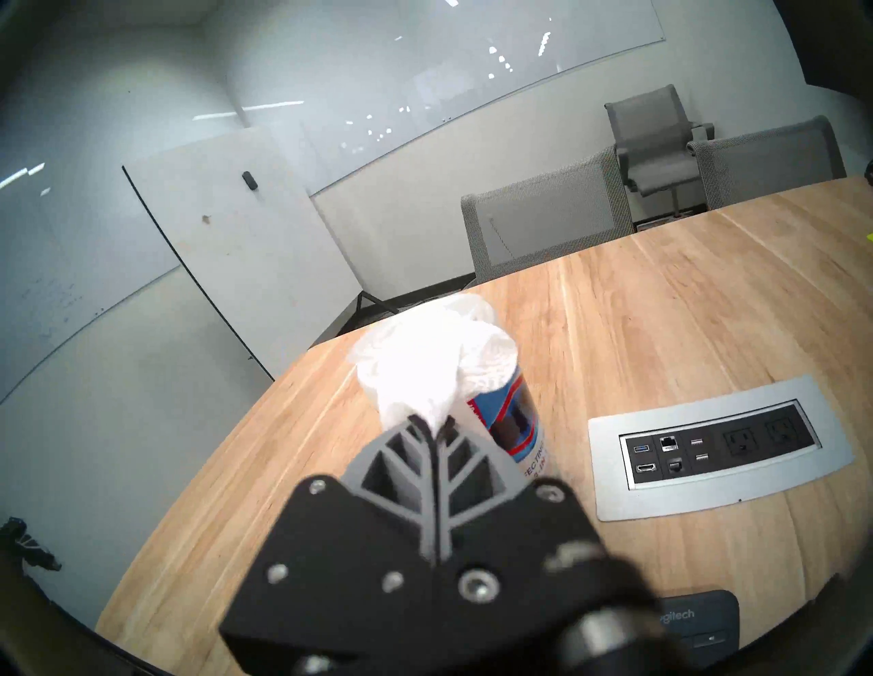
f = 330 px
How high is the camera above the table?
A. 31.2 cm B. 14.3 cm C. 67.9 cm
A
